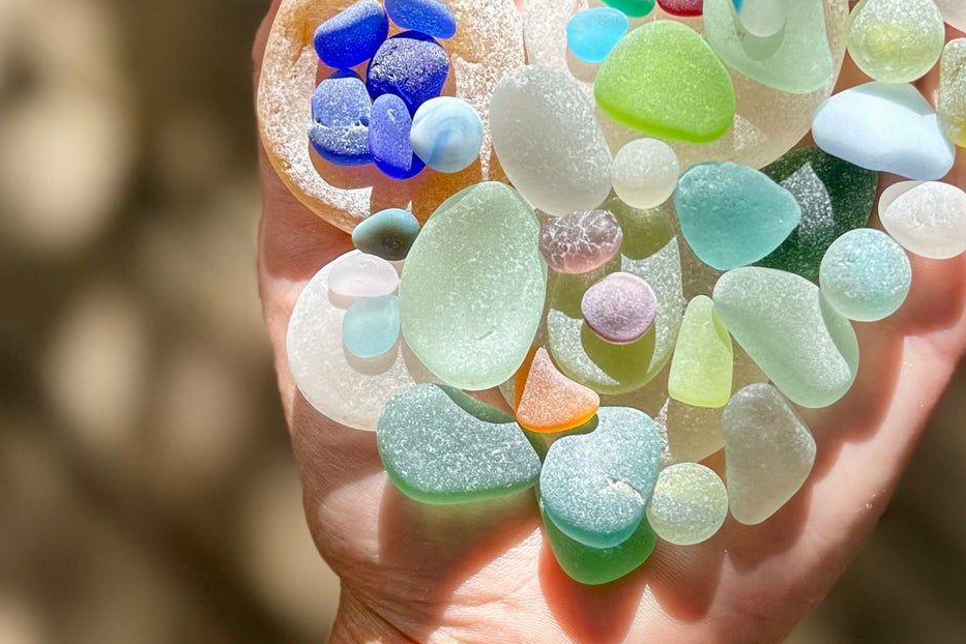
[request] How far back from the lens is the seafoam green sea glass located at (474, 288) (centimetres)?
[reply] 29.2 centimetres
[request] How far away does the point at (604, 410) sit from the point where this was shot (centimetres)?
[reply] 30.0 centimetres
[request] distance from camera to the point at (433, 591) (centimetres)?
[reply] 30.5 centimetres
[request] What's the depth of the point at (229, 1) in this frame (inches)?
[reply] 15.6 inches
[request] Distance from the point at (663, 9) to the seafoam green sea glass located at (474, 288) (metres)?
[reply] 0.045 metres
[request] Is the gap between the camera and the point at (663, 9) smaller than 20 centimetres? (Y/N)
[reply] N
